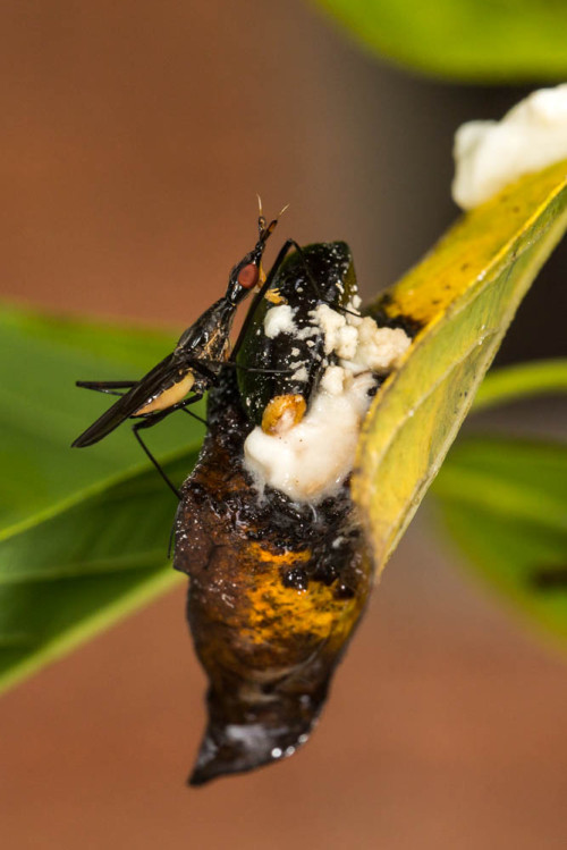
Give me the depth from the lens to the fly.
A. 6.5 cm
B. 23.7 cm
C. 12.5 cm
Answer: A
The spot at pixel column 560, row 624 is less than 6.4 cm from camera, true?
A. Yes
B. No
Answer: B
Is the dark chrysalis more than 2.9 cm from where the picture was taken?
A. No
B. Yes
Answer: B
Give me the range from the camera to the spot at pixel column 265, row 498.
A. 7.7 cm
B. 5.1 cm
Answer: B
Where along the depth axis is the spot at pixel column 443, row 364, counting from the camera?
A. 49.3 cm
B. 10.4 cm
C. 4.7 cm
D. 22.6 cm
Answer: C
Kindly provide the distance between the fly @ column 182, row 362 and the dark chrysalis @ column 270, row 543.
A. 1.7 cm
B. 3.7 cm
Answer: A
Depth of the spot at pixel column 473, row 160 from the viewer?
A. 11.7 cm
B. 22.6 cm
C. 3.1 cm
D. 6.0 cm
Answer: D
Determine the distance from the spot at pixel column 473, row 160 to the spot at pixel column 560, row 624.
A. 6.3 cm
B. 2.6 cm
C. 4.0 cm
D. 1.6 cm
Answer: C
